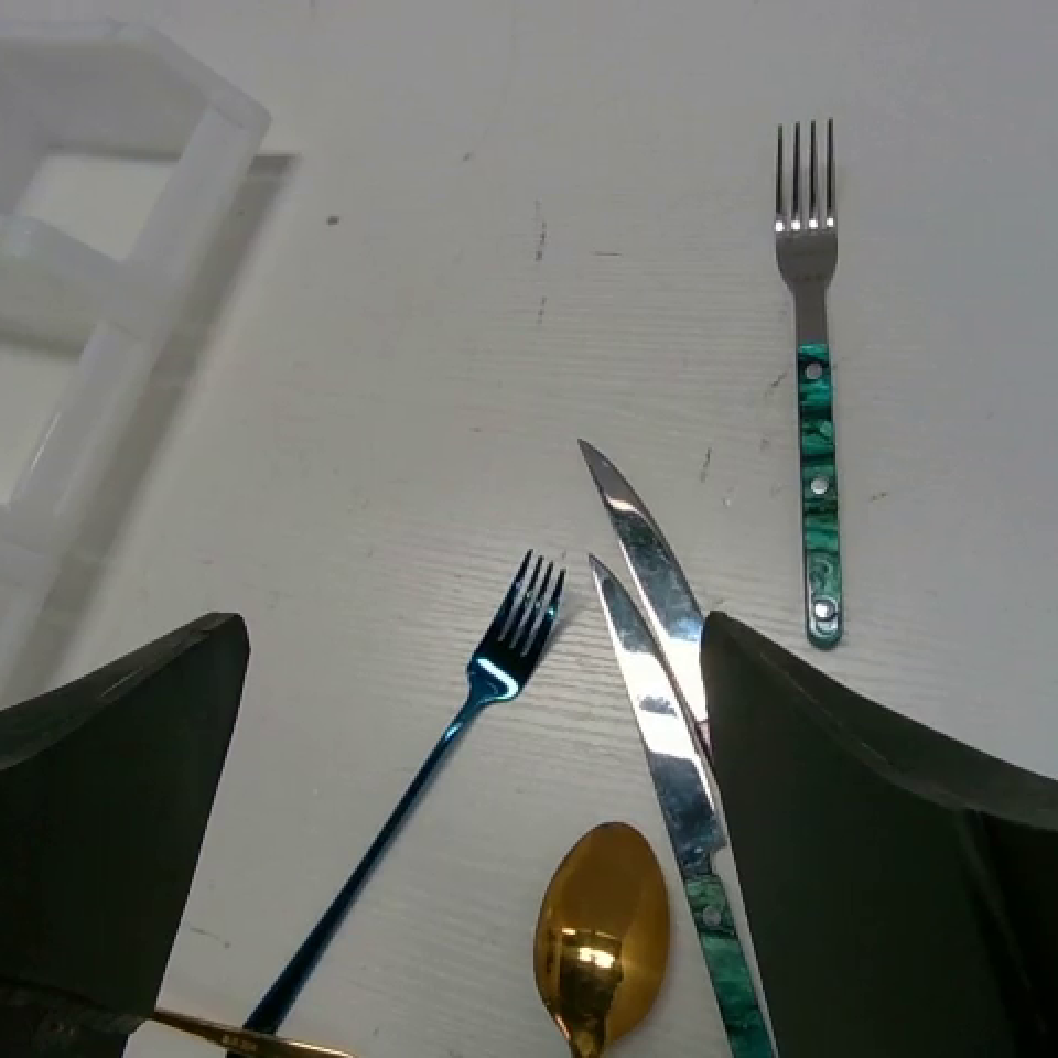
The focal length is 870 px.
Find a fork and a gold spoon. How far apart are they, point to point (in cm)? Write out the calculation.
Fork: at (803, 225), depth ≈ 36.0 cm
Gold spoon: at (602, 926), depth ≈ 27.8 cm
Offset across the image ≈ 27.3 cm
Depth offset = 36.0 − 27.8 = 8.2 cm
Total distance = √(offset across the image² + depth offset²) = √(27.3² + 8.2²) = 28.5 cm
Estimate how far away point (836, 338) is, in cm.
34.0
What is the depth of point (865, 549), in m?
0.310
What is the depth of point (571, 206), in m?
0.395
